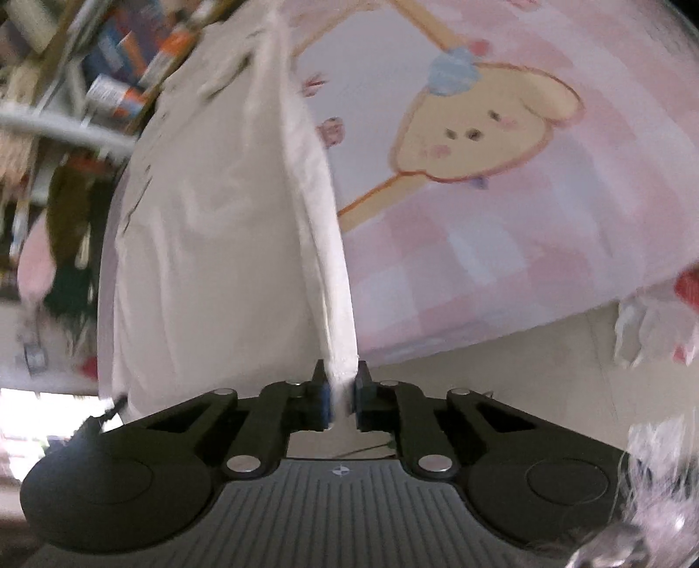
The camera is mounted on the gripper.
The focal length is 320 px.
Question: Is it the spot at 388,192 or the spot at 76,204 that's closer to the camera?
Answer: spot at 388,192

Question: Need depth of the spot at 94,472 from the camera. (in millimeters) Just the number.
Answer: 42

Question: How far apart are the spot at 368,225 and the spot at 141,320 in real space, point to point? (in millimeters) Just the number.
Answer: 363

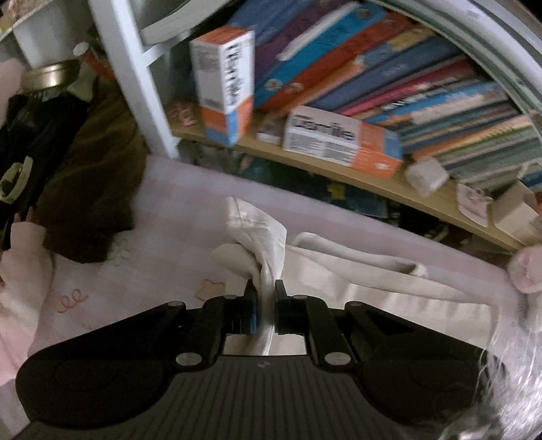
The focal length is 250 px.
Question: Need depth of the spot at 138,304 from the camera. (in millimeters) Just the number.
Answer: 250

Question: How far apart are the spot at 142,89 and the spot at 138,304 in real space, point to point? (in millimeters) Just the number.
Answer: 250

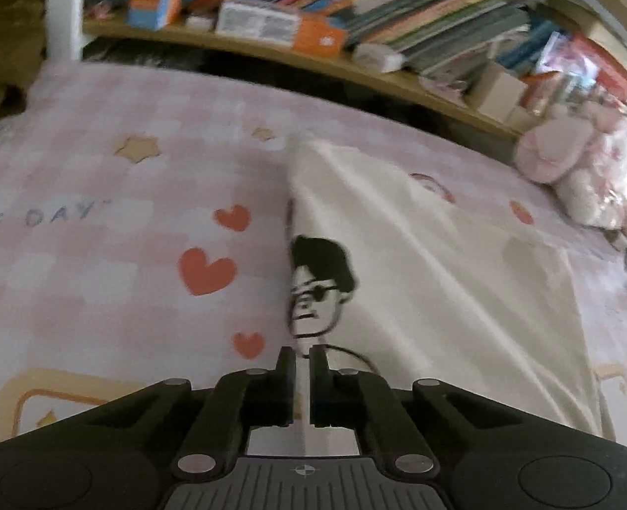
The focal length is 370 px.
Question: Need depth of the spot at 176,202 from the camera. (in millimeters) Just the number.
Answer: 233

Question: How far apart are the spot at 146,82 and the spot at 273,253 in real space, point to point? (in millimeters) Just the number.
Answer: 242

